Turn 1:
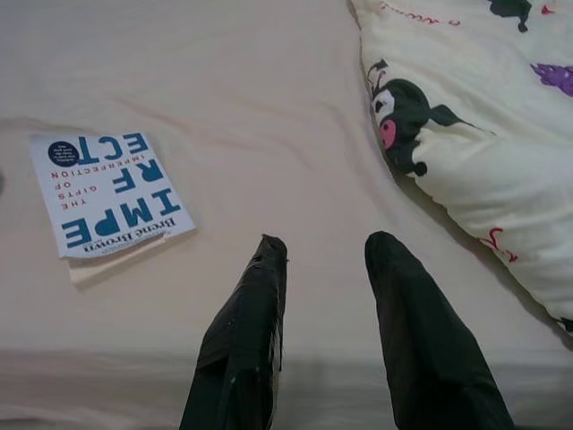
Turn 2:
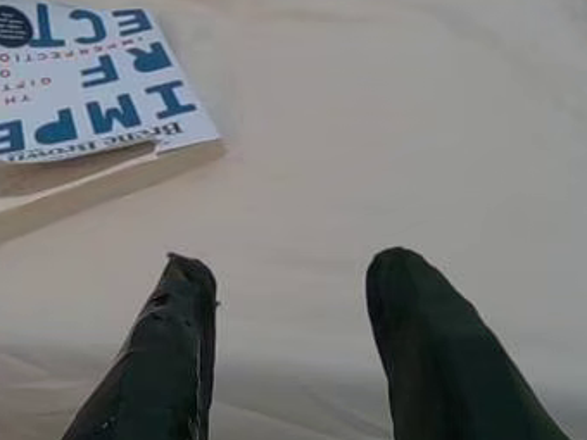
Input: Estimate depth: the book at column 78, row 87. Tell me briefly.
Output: Somewhere near 449 millimeters.
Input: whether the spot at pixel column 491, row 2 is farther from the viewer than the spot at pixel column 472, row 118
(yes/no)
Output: Yes
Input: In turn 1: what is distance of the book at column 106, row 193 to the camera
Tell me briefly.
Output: Roughly 452 millimeters.
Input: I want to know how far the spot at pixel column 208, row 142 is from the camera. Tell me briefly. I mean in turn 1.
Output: About 532 millimeters.
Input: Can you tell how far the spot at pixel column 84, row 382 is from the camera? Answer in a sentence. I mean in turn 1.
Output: It's about 398 millimeters away.
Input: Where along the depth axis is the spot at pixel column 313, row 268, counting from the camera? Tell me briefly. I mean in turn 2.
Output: Somewhere near 329 millimeters.
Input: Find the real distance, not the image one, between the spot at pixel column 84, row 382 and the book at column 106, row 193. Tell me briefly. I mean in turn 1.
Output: Just about 216 millimeters.
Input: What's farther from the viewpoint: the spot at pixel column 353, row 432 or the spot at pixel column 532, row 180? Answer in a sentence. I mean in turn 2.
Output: The spot at pixel column 532, row 180 lies farther out.
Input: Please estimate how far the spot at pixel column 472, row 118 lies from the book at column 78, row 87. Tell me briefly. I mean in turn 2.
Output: Estimated: 243 millimeters.
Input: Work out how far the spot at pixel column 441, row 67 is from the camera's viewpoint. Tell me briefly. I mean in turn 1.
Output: Depth: 527 millimeters.
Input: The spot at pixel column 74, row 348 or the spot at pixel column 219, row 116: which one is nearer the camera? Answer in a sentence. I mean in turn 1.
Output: It looks like the spot at pixel column 74, row 348 is nearer.
